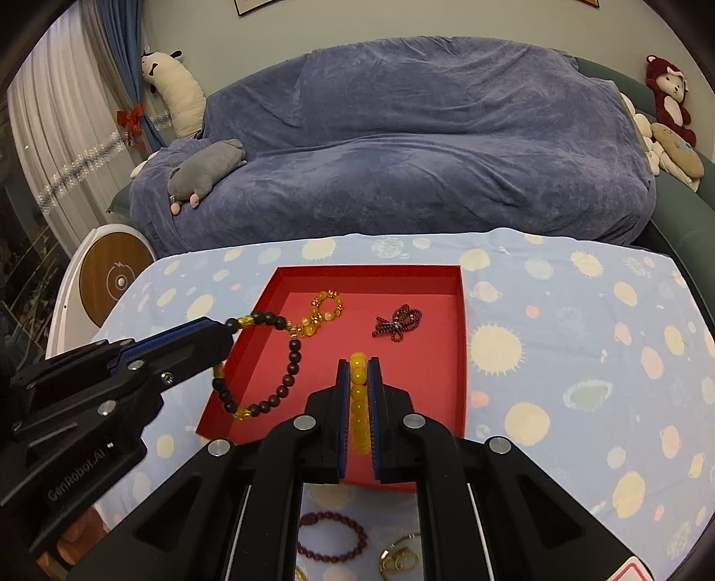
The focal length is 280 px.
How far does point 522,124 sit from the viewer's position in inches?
31.50

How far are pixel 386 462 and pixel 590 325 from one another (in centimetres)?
34.1

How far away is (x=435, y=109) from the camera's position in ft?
2.971

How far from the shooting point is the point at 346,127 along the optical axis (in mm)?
1036

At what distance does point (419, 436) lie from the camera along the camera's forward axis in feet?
0.236

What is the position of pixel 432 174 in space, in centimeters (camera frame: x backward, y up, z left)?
(-75.2, 38.0, -22.0)

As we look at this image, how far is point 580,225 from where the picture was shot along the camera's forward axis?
0.690m

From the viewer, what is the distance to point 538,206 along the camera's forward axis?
2.276 feet

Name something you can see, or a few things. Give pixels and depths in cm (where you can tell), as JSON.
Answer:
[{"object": "tabletop", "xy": [581, 357], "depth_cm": 23.6}, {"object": "red tray", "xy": [462, 357], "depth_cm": 24.2}, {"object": "dark bead bracelet", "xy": [294, 357]}, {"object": "yellow bead bracelet", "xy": [359, 402]}]

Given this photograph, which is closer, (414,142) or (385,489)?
(385,489)

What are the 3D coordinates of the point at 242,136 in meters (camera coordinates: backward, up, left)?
(-1.222, 0.900, 0.638)

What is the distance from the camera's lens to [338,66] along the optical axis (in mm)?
950

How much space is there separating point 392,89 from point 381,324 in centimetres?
111.4

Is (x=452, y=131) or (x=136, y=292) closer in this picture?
(x=136, y=292)

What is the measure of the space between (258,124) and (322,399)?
61.12 inches

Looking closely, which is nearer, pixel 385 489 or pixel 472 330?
pixel 385 489

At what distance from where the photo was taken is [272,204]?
88.7 cm

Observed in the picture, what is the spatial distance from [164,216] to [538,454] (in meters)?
1.413
